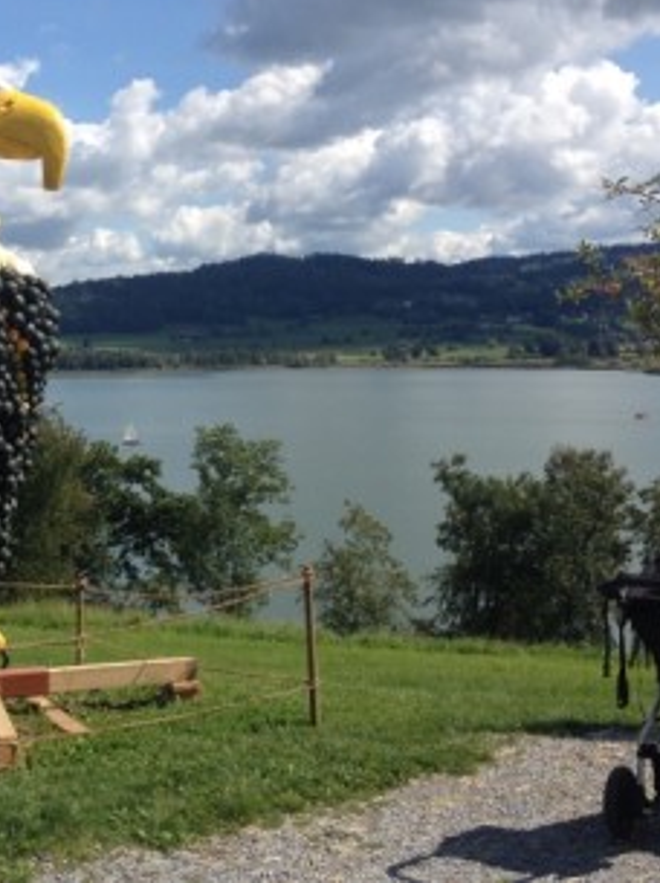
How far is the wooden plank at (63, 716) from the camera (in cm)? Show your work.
Edges: (30, 698), (84, 735)
True size ~ 43.9 cm
Size in pixels = sqrt((84 - 30)**2 + (735 - 698)**2) = 65 px
Focal length ~ 1360 px
Distance from the camera = focal length * true size / size in pixels = 1360 * 43.9 / 65 = 918.5 cm
